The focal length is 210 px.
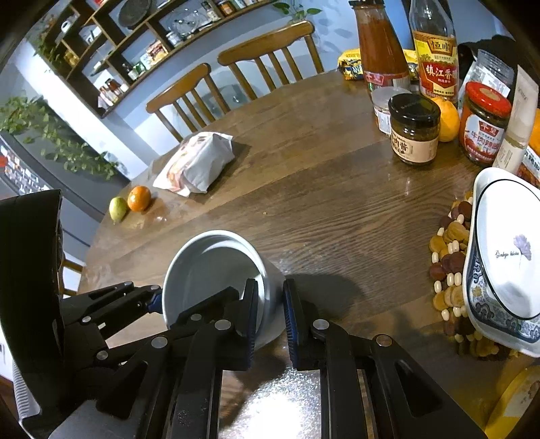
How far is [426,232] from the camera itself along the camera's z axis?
0.152 meters

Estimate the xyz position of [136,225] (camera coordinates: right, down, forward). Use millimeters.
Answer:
(-298, -13, 403)

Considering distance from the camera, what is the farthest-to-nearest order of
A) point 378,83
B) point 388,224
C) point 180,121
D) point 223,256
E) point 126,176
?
point 126,176 → point 180,121 → point 378,83 → point 388,224 → point 223,256

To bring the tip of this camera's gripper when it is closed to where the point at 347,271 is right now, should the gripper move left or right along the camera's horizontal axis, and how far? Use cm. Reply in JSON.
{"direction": "right", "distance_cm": 7.0}

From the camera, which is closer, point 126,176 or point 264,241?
point 264,241

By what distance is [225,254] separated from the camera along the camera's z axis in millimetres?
146

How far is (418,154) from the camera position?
0.532 feet

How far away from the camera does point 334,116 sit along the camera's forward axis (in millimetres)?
286

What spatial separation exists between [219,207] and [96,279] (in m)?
0.437

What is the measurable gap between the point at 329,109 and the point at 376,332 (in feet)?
1.091

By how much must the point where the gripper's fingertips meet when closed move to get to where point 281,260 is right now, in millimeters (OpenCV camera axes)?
(13, -7, 79)

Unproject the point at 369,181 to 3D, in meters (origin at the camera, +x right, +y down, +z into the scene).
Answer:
(0.111, -0.054, 0.205)

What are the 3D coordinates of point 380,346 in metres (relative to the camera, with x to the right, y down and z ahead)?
(0.043, 0.044, 0.062)

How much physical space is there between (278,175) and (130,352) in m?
0.253

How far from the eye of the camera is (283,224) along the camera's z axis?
228mm

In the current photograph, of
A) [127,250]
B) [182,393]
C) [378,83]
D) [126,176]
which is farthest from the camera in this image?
[126,176]

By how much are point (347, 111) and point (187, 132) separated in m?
1.222

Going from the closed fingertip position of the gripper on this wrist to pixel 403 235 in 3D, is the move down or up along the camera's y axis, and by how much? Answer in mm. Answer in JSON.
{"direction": "up", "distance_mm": 32}

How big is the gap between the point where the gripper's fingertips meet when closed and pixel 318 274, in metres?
0.072

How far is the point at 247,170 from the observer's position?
30.6cm

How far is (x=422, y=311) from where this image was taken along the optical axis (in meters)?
0.126

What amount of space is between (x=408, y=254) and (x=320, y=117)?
25.6 cm

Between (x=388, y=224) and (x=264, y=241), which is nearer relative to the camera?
(x=388, y=224)

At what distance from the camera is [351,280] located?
0.168 metres

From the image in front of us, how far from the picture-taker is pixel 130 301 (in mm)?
116

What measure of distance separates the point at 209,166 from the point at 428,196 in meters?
0.294
